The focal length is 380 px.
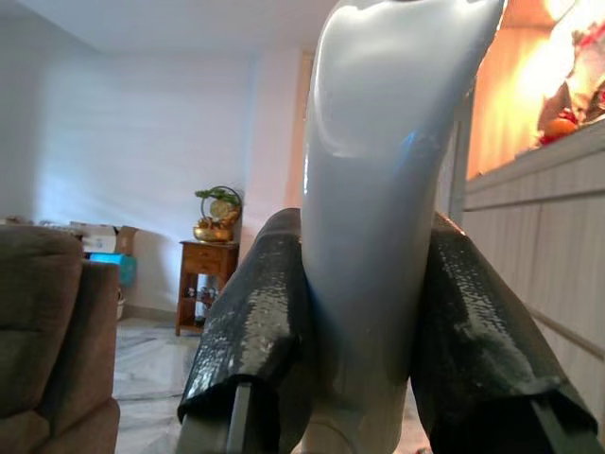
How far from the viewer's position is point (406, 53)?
0.06 meters

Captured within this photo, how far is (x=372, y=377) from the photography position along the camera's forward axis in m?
0.07

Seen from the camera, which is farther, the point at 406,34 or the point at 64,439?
the point at 64,439

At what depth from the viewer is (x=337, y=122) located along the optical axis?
6.3 cm

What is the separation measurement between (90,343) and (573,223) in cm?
120.0

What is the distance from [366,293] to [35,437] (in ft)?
3.43

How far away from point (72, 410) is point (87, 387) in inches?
2.13

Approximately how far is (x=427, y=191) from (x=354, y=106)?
1.9cm

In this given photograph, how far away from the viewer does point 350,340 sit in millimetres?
66

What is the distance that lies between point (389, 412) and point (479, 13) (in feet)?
0.23

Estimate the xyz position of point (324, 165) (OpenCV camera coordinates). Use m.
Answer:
(0.003, -0.009, 0.061)

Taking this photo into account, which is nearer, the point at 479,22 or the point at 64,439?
the point at 479,22

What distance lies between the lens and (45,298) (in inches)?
33.52

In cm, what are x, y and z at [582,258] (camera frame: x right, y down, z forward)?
(63.5, 8.9, 87.1)

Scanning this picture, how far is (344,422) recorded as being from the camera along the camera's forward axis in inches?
2.78

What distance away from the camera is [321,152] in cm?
6.2

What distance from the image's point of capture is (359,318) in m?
0.06

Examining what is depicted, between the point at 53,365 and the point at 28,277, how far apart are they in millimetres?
209

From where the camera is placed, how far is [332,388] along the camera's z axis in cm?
7.0

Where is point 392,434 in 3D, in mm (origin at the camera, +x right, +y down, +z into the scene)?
(19, 47, 83)
